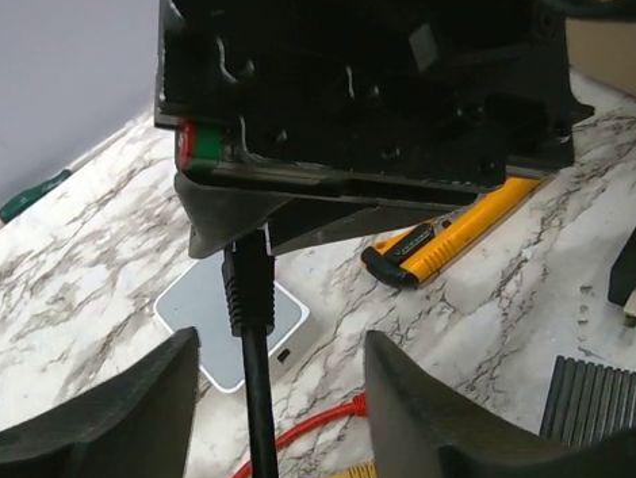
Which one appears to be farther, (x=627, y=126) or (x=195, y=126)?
(x=627, y=126)

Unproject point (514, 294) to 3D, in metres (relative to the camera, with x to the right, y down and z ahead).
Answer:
(0.107, 0.030, 0.289)

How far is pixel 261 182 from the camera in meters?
0.09

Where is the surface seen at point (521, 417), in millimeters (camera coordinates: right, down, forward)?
(97, 85, 250)

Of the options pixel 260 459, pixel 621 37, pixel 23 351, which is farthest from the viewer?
pixel 23 351

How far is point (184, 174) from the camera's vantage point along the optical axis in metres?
0.09

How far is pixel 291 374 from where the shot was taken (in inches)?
12.22

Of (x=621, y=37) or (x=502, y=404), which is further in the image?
(x=621, y=37)

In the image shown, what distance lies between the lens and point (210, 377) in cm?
30.3

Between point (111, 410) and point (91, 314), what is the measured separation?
1.159ft

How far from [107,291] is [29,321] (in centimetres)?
8.0

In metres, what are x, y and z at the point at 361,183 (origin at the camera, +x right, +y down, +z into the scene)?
(0.008, -0.010, 0.098)

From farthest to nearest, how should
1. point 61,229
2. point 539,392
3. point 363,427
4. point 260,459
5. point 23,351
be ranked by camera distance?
1. point 61,229
2. point 23,351
3. point 363,427
4. point 539,392
5. point 260,459

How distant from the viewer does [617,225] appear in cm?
29.1

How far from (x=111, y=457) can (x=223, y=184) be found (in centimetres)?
4.7

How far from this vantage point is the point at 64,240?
0.48m

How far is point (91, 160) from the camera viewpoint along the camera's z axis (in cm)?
55.0

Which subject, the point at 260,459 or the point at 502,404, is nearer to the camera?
the point at 260,459

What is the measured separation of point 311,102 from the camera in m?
0.08

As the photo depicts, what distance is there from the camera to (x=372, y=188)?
9.9 centimetres

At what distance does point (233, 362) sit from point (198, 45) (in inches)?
9.79

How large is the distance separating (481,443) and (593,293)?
0.772 ft

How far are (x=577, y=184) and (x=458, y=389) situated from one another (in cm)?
14.3
